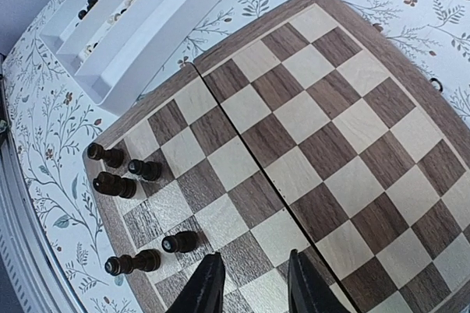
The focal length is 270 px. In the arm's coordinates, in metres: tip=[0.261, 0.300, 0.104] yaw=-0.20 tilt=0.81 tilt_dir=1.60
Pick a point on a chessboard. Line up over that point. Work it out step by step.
Chessboard: at (302, 137)
Spot straight below the gripper: (280, 245)
Offset right in the picture ≈ 0.018 m
Offset up in the picture ≈ 0.072 m
Picture right, in the arm's axes = (cos(yaw), sin(yaw)) = (cos(-0.20), sin(-0.20)) = (0.980, -0.199)
Picture up, in the arm's axes = (-sin(yaw), cos(yaw)) = (0.199, 0.980)
Move = offset right × picture right + offset up × picture up = 0.018 × (0.980, -0.199) + 0.072 × (0.199, 0.980) = (0.032, 0.067) m
New position = tip + move = (0.261, 0.300) + (0.032, 0.067) = (0.293, 0.367) m
Distance to move = √(0.032² + 0.067²) = 0.074 m
Lined up before the move (within 0.02 m)? 0.074 ≥ 0.02, so no
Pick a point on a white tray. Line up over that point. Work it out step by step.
White tray: at (141, 29)
Spot straight below the gripper: (280, 245)
Offset right in the picture ≈ -0.158 m
Offset up in the picture ≈ 0.233 m
Picture right, in the arm's axes = (cos(yaw), sin(yaw)) = (cos(-0.20), sin(-0.20)) = (0.980, -0.199)
Picture up, in the arm's axes = (-sin(yaw), cos(yaw)) = (0.199, 0.980)
Move = offset right × picture right + offset up × picture up = -0.158 × (0.980, -0.199) + 0.233 × (0.199, 0.980) = (-0.108, 0.260) m
New position = tip + move = (0.261, 0.300) + (-0.108, 0.260) = (0.153, 0.560) m
Distance to move = √((-0.108)² + 0.260²) = 0.282 m
Lined up before the move (within 0.02 m)? 0.282 ≥ 0.02, so no
